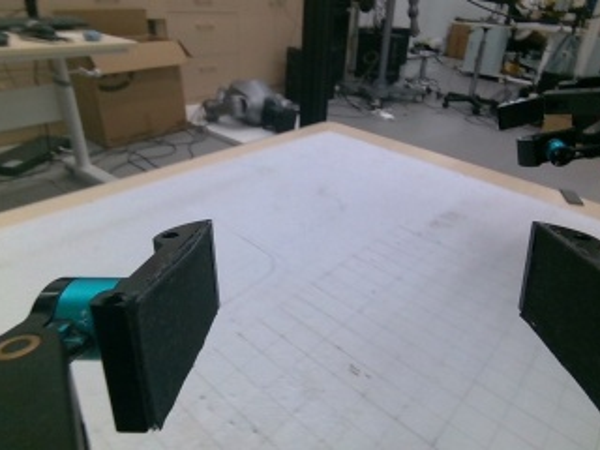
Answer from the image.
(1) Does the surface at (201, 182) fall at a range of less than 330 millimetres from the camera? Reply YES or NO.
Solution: NO.
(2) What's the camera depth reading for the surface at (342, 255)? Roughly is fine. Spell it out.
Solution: Three hundred seventy-eight millimetres.
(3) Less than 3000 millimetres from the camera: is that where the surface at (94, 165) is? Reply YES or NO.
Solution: YES.
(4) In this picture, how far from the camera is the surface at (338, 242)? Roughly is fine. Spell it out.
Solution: Three hundred ninety-seven millimetres.
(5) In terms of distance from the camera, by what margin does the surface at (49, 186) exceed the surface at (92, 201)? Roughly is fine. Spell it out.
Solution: One thousand four hundred seventy-seven millimetres.
